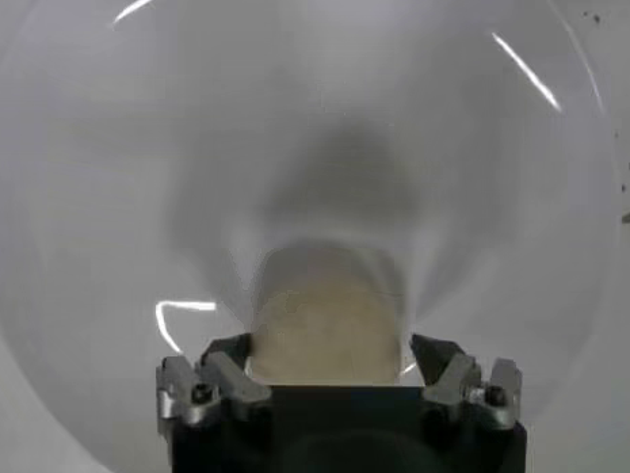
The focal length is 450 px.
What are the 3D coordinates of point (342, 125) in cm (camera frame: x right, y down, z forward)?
(1.4, -5.6, 23.0)

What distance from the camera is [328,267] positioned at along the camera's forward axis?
0.23m

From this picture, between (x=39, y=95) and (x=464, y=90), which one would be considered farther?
(x=464, y=90)

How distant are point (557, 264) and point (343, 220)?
0.385ft

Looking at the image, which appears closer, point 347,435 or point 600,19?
point 347,435

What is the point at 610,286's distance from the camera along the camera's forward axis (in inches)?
9.52

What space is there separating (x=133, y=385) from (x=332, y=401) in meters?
0.13

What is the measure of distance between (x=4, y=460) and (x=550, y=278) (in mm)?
306

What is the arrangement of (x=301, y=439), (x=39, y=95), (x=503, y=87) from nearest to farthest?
(x=301, y=439), (x=39, y=95), (x=503, y=87)

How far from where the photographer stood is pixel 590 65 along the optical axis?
23.8 centimetres

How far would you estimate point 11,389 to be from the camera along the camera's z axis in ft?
0.76

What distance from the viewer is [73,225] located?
22.0 centimetres

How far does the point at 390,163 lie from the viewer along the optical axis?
23.3cm

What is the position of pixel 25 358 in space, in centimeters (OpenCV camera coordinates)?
(-14.3, 6.0, 21.8)

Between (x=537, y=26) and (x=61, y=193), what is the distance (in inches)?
9.69

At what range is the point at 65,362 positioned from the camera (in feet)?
0.73

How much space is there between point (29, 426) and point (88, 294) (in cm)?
8.0

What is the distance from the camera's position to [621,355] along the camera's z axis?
0.25 m

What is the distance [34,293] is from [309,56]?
0.586ft

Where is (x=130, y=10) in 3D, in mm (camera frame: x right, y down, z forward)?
(-86, -106, 209)

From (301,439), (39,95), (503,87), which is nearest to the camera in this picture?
(301,439)

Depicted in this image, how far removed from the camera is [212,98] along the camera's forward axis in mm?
223
